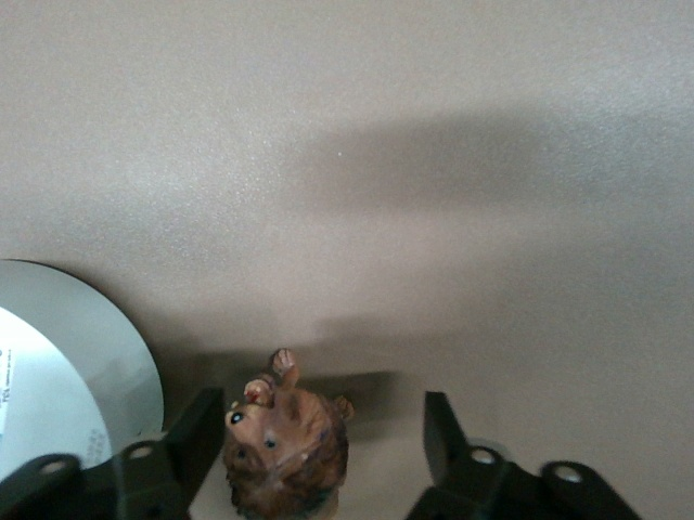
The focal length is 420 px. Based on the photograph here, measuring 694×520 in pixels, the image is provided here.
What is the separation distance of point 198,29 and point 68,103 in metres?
0.05

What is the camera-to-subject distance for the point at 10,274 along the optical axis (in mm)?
152

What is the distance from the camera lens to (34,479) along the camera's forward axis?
9.7cm

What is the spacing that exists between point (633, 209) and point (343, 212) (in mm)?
103

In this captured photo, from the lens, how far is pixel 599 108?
5.59 inches

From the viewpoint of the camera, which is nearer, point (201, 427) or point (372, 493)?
point (201, 427)

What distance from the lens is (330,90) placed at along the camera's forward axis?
14.5 centimetres

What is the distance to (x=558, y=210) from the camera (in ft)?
0.49

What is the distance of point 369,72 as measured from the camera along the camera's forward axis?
14.3 cm

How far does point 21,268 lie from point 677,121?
0.795ft

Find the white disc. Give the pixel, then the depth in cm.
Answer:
[66, 367], 13.5 cm

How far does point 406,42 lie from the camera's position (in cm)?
14.1

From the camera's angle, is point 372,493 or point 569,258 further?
point 372,493

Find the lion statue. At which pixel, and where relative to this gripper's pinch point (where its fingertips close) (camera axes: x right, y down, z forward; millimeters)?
[287, 450], offset (-5, -16, -59)

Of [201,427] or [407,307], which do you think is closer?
[201,427]

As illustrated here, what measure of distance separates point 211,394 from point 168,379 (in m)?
0.04

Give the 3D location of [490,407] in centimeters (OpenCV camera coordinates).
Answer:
(5.5, 5.6, 16.5)

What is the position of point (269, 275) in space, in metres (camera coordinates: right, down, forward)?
(-0.031, 0.004, 0.159)

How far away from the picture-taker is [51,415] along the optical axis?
0.448 feet
